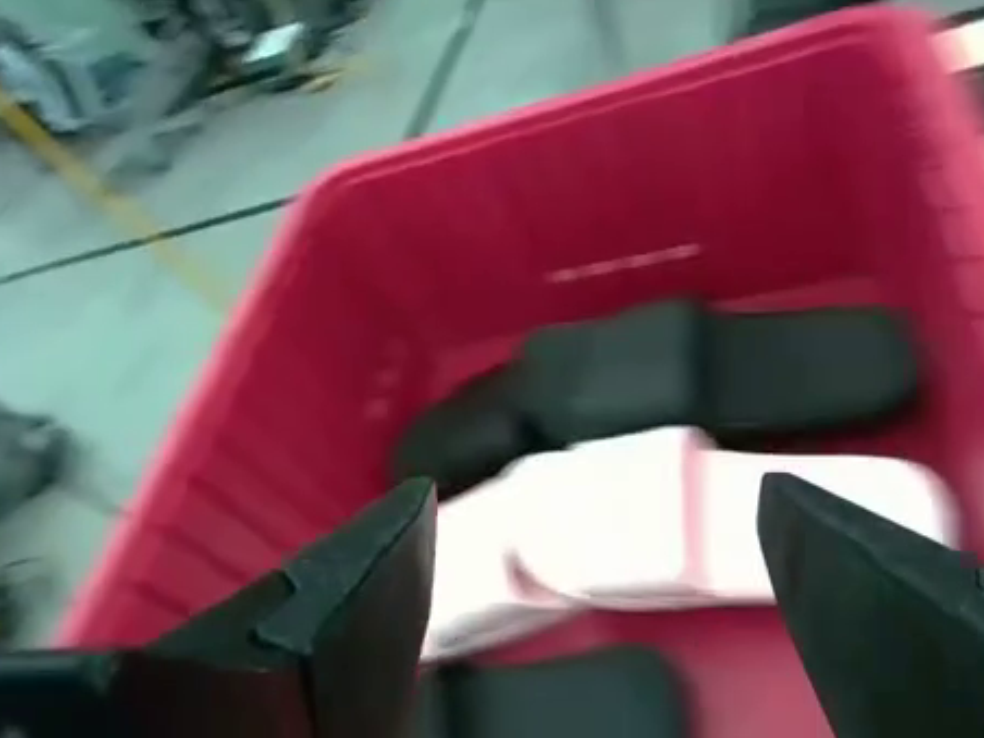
From the hand's current position, the bin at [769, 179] is to the right.
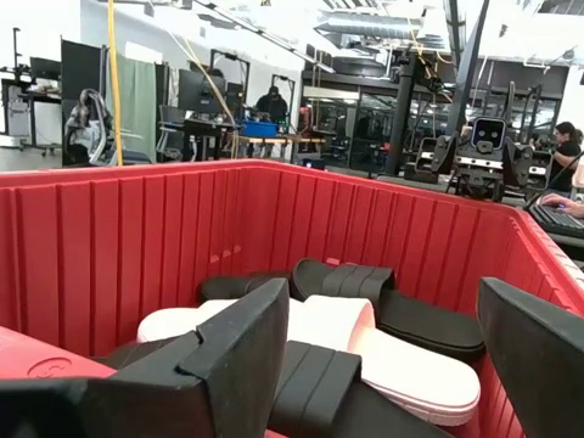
From the hand's current position, the strap at [320, 370] is to the left.
